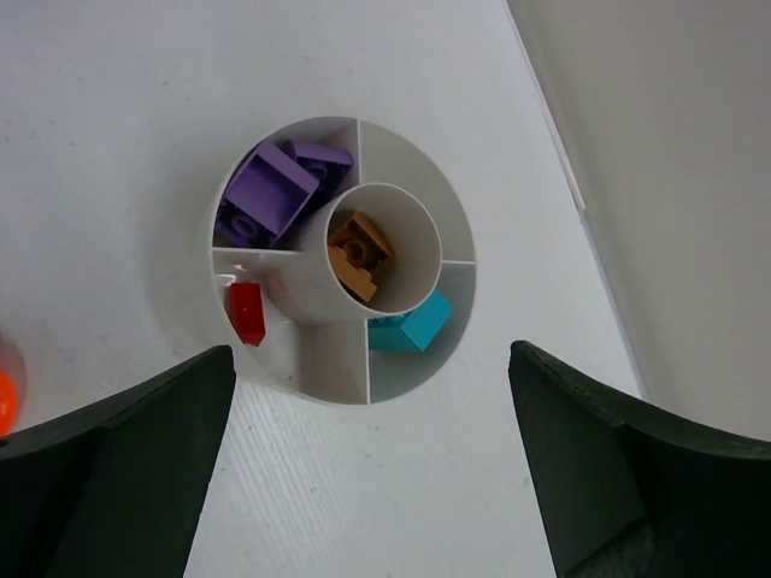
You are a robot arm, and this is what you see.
[INFO] distance from fingertips to the purple lego at (x=269, y=189): 11.1 centimetres
[INFO] side shift to align with the brown lego at (x=359, y=252): Left: 1.0 centimetres
[INFO] the teal lego at (x=411, y=331) left/right of gripper: Right
